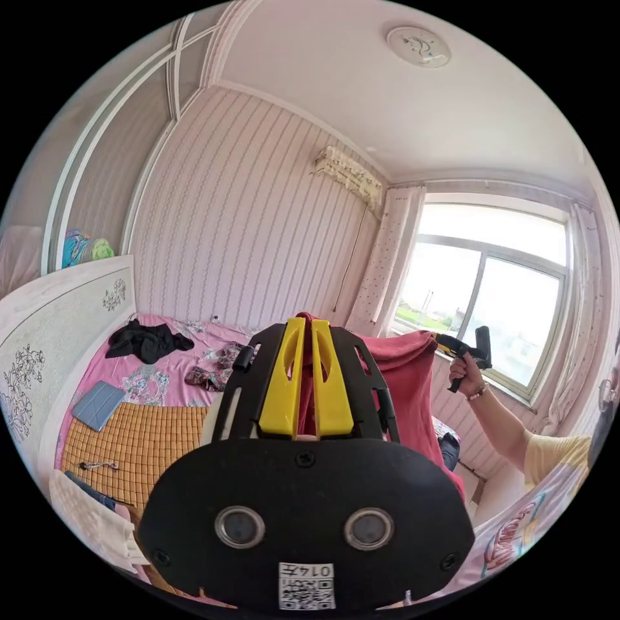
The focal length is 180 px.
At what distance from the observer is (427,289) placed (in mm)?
2127

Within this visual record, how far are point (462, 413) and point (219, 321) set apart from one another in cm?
289.9

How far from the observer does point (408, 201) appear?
216.3cm

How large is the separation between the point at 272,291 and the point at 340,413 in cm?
211.5

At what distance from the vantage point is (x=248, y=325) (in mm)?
2079

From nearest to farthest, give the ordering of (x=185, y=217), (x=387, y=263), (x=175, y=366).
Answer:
(x=175, y=366)
(x=185, y=217)
(x=387, y=263)

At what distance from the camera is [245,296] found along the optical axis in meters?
1.946

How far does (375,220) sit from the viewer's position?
251.1 cm

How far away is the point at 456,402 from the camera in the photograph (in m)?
1.486

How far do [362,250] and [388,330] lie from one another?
123.8cm

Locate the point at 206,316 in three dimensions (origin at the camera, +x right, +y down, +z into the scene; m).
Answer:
(-1.163, 0.014, 1.777)

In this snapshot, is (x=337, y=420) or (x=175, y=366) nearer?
(x=337, y=420)

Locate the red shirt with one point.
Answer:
(410, 388)

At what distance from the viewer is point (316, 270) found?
7.528 ft

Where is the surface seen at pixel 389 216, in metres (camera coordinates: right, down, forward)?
(1.171, -1.510, 2.394)

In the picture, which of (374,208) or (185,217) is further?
(374,208)

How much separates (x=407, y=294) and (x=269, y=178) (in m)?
2.252

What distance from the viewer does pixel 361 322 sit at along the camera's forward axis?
2519 mm
